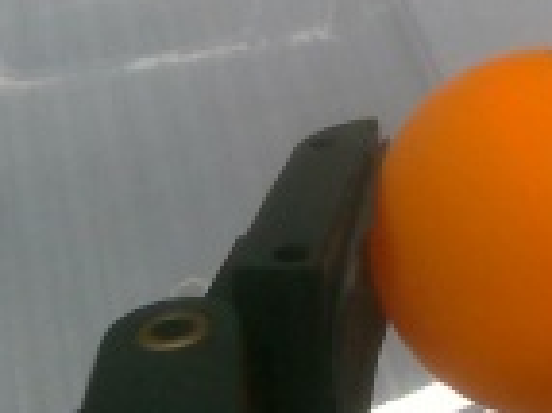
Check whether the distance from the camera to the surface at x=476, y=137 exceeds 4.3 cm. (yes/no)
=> Yes.
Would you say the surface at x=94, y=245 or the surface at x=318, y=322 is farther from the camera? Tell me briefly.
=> The surface at x=94, y=245 is farther.
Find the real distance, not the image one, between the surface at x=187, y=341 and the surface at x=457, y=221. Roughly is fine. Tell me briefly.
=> Just about 2 cm.
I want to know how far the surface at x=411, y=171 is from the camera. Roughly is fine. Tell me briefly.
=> I'd say 7 cm.
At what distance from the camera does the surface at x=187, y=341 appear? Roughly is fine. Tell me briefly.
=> 7 cm from the camera.
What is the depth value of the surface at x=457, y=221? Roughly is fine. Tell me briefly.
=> Maybe 7 cm.
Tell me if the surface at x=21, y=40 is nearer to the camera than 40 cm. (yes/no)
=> Yes.
